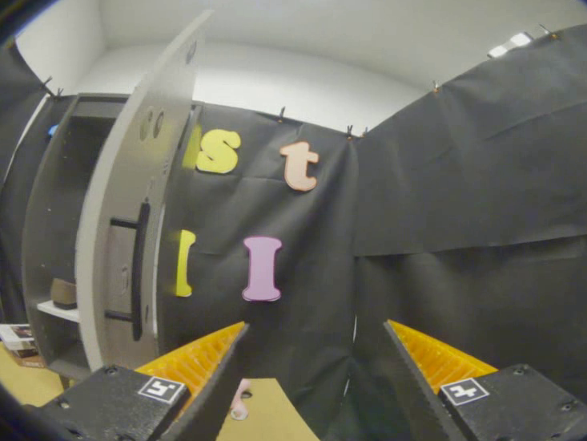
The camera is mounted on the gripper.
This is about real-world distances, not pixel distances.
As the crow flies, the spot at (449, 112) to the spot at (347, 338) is 1.163 metres.
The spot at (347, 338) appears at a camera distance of 1.091 metres.
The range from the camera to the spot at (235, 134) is 1.170 metres.
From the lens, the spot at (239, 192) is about 1.121 metres away.
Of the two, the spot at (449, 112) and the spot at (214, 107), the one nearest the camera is the spot at (449, 112).
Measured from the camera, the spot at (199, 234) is 1.035 metres away.
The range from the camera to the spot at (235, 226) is 1.084 metres.
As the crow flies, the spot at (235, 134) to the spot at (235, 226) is 0.505 metres.
